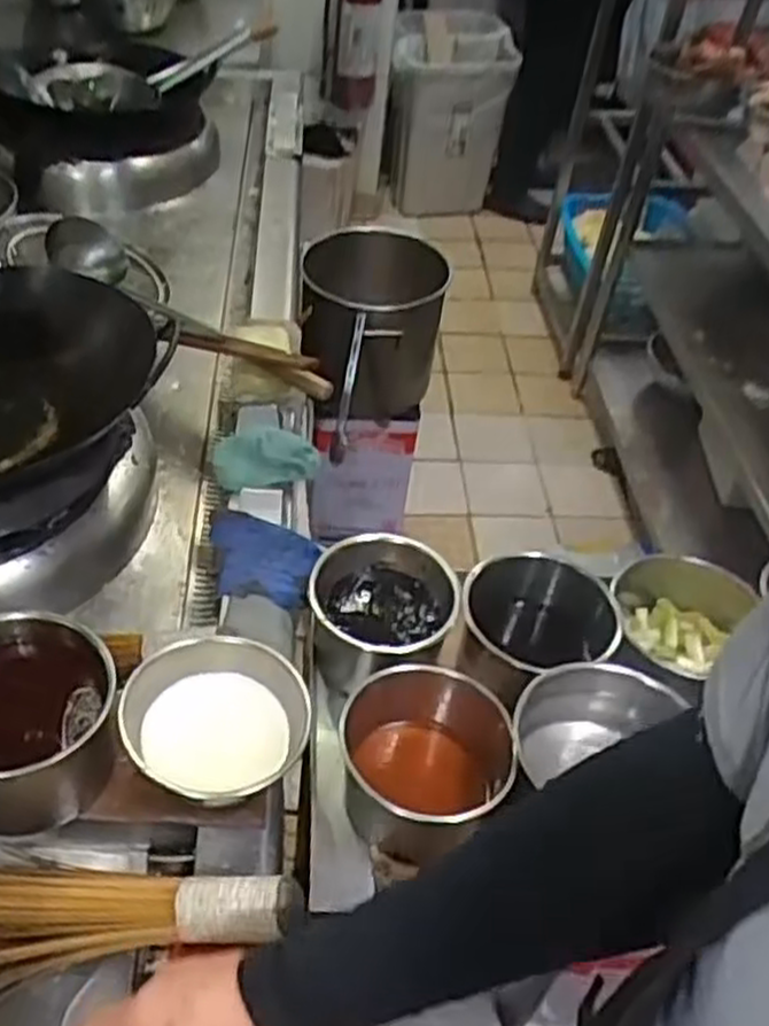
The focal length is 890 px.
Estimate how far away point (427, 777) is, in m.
0.78
